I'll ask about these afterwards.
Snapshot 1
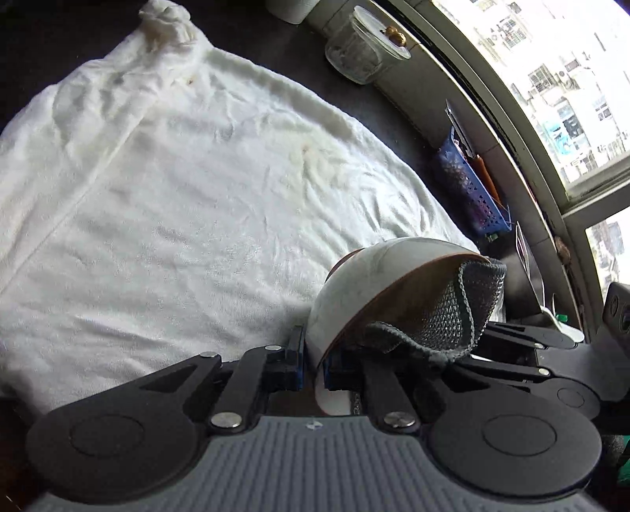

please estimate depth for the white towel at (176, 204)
~5.9 inches
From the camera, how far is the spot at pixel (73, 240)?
~4.3 inches
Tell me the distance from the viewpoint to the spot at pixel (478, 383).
~2.8 inches
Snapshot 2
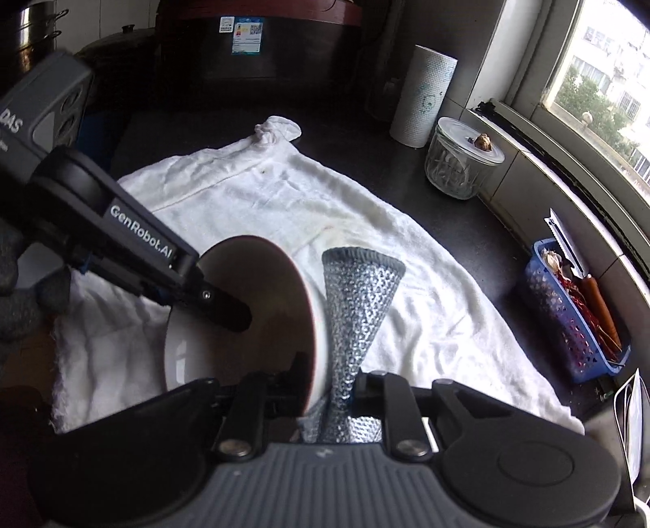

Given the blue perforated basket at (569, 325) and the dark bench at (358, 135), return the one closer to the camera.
The blue perforated basket
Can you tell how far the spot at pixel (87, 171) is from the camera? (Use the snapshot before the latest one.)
~4.6 inches
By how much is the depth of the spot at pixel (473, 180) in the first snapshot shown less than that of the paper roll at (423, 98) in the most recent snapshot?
2.1 inches
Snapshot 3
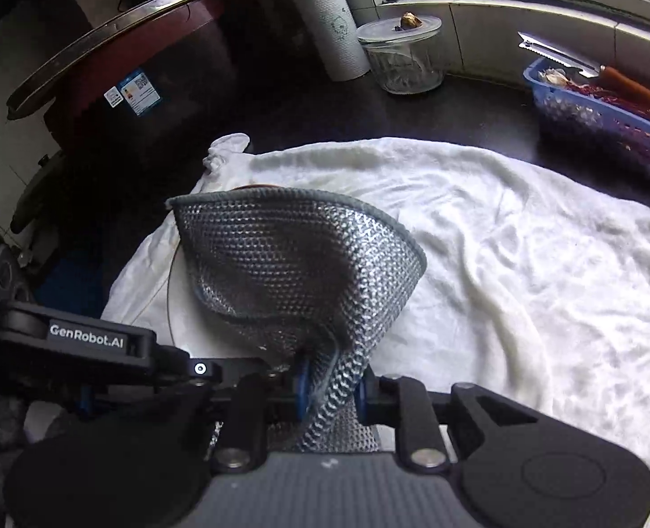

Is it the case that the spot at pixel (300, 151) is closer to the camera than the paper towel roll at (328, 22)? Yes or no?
Yes
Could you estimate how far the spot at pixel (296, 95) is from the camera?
~18.8 inches
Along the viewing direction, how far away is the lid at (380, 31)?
~12.4 inches
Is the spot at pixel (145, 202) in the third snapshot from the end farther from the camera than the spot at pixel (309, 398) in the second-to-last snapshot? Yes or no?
Yes
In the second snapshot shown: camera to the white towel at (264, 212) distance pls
~11.3 inches
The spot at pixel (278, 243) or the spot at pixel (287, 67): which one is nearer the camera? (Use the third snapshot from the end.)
The spot at pixel (278, 243)
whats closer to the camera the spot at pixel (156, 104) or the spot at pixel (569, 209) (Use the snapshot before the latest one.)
The spot at pixel (569, 209)
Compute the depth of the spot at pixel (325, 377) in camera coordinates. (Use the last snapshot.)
~4.1 inches
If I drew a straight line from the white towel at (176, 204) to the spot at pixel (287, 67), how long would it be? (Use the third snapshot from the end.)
~8.8 inches
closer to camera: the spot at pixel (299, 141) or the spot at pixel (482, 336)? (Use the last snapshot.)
The spot at pixel (482, 336)
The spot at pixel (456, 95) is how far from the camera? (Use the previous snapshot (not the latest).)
~15.4 inches
